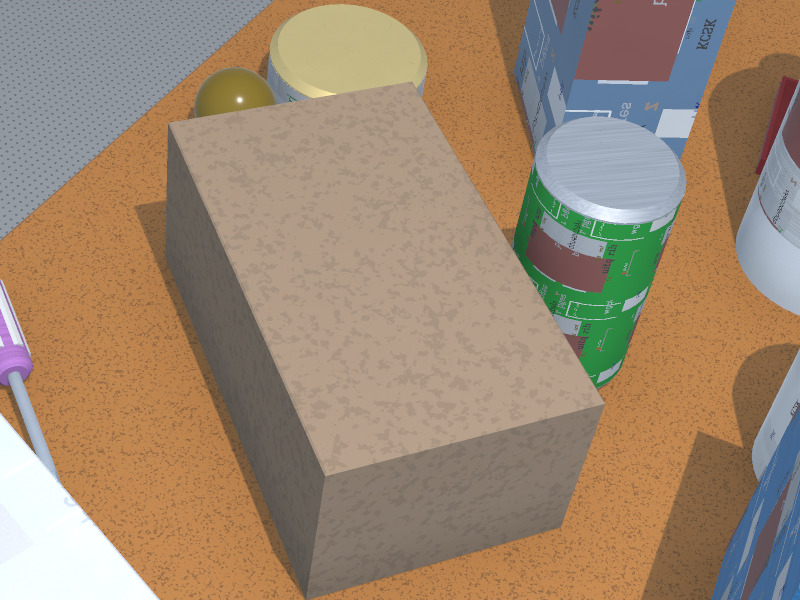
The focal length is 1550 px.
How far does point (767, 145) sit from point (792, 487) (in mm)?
365

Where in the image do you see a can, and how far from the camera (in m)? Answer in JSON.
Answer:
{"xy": [342, 53], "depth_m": 0.827}

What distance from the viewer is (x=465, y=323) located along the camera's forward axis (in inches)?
25.00

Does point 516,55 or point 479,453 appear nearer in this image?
point 479,453

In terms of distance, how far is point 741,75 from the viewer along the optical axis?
3.003 feet

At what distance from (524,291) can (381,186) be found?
82mm

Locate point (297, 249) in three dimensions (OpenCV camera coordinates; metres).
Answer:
(-0.043, -0.021, 0.651)

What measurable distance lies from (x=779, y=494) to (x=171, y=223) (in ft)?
1.034

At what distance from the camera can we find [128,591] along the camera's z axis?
17.88 inches

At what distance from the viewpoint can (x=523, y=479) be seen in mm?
637

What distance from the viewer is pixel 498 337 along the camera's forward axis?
24.89 inches

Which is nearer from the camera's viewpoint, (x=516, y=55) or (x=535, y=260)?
(x=535, y=260)

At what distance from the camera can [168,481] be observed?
2.206 ft

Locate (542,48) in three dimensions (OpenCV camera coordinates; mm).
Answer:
(76, -134, 827)

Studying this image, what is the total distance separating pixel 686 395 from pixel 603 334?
7.0 cm

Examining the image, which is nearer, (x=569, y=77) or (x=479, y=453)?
(x=479, y=453)

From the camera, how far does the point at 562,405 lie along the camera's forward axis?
2.009ft

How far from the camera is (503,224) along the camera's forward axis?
80.6 cm
